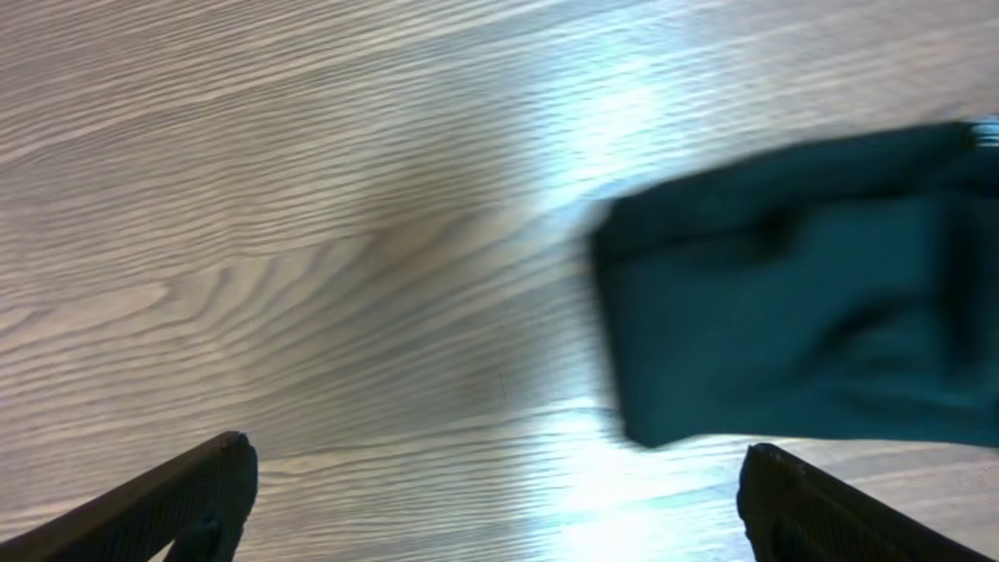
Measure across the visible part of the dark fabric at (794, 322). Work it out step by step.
Real span ≈ 16.2 cm
Endpoints: (794, 149), (795, 435)
Span in pixels = sqrt((795 - 794)^2 + (435 - 149)^2) = 286 px
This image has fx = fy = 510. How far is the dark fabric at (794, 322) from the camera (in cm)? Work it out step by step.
Depth = focal length * real span / span in pixels = 510 * 16.2 / 286 = 28.9 cm
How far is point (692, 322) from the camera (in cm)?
27.5
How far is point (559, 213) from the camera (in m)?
0.277
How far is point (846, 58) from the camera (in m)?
0.257
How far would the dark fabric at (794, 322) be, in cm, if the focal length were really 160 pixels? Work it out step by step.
Depth = focal length * real span / span in pixels = 160 * 16.2 / 286 = 9.1 cm
